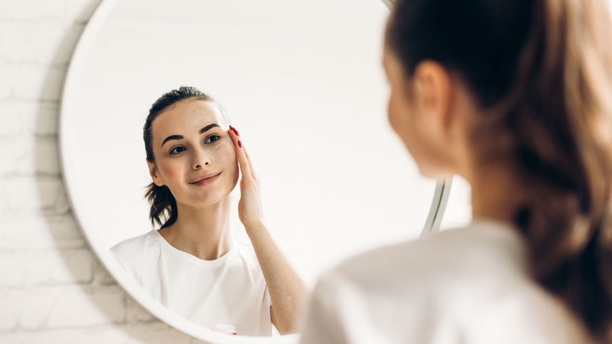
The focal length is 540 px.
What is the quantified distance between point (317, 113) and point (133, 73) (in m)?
0.37

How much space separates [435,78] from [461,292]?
16 cm

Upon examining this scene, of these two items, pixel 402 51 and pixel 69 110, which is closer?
pixel 402 51

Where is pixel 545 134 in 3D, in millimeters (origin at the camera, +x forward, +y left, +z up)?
(362, -159, 25)

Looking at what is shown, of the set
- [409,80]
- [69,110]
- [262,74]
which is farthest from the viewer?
[262,74]

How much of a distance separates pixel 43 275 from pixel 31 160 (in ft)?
0.61

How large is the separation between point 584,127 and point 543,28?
0.07m

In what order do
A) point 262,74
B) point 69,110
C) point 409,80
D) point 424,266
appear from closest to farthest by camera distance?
point 424,266 < point 409,80 < point 69,110 < point 262,74

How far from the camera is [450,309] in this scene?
1.11 feet

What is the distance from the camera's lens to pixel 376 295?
0.35 m

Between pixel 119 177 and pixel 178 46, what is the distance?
0.26 meters

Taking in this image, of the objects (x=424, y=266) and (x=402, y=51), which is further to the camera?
(x=402, y=51)

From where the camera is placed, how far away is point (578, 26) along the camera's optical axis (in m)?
0.37

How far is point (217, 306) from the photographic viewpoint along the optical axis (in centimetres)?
97

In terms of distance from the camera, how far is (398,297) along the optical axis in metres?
0.35

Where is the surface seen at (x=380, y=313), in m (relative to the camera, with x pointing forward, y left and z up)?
(0.35, -0.05, -0.09)

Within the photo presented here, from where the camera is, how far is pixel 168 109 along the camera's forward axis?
940 millimetres

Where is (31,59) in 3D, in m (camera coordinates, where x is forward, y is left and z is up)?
(0.87, 0.44, 0.18)

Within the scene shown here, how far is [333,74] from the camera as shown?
1.13m

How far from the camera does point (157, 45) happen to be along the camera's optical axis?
96 cm

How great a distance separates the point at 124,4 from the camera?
3.07ft

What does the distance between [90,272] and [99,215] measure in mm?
94
